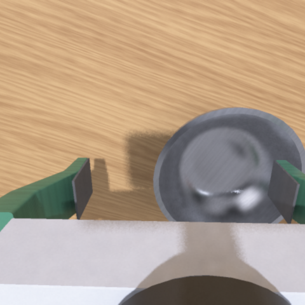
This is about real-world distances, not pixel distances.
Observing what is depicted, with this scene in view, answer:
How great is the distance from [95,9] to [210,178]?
0.12m

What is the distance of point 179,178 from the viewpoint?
0.551 feet

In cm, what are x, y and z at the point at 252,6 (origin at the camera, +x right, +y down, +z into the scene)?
(5.1, -7.5, 13.6)

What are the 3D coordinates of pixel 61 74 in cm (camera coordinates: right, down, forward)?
(-5.1, -4.5, 15.1)

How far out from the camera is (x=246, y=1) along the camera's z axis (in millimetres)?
135

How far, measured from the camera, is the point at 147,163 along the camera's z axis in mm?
172

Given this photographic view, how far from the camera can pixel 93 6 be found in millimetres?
137

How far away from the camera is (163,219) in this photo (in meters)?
0.19

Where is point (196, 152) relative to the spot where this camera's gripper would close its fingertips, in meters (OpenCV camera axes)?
(0.012, -0.013, 0.020)

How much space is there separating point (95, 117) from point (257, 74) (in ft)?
0.32

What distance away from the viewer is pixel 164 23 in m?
0.14

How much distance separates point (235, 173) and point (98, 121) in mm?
92

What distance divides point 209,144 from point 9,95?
0.402 feet

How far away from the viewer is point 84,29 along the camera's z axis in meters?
0.14

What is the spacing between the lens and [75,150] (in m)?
0.17

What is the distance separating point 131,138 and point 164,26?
0.07 m

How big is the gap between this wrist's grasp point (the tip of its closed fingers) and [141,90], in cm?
5.4

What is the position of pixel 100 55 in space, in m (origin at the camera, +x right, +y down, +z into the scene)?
(-0.029, -0.053, 0.147)

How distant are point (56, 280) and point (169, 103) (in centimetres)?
11.6

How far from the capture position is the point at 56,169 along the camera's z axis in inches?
6.90
